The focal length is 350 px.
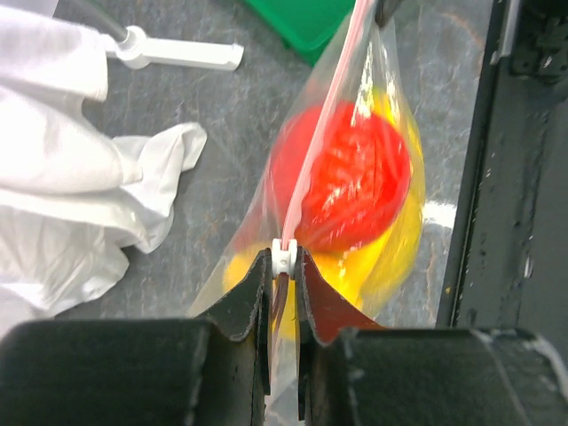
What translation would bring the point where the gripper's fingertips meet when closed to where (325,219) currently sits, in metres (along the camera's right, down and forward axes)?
(0.018, -0.016, 0.013)

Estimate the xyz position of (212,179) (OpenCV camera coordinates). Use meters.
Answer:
(-0.106, -0.048, 0.483)

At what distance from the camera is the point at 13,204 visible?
20.0cm

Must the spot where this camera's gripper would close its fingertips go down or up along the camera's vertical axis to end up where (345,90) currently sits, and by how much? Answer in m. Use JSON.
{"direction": "up", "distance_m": 0.075}

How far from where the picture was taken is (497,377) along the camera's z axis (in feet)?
0.100

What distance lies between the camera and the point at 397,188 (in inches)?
6.64

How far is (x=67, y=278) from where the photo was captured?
0.300 meters

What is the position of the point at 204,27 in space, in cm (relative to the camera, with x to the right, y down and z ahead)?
(-13.1, -29.0, 53.3)

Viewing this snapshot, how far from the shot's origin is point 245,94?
49.7 cm

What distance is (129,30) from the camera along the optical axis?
0.508 meters

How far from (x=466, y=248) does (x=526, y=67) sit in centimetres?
23.3

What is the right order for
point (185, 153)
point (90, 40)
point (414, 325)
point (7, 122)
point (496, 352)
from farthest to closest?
point (185, 153)
point (414, 325)
point (90, 40)
point (7, 122)
point (496, 352)

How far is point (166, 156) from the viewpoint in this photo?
1.538 ft

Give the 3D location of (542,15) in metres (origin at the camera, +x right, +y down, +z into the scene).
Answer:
(0.310, -0.243, 0.421)

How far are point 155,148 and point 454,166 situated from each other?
391 mm

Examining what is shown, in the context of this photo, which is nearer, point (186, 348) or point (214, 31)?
point (186, 348)

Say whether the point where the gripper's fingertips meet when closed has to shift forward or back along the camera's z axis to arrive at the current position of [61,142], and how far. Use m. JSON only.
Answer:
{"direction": "forward", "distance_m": 0.083}

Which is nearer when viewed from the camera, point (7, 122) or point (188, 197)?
point (7, 122)

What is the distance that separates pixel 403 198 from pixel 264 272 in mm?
90

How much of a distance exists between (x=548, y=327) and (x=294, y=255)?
0.379 metres

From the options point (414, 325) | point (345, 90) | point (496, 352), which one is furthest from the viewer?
point (414, 325)

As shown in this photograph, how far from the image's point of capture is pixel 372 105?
0.548ft

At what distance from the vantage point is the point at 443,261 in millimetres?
404

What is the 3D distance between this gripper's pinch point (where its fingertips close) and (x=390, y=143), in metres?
0.075

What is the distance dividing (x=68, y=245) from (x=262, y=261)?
0.787 feet

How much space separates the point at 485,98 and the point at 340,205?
0.375 m

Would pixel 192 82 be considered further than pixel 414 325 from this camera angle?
Yes
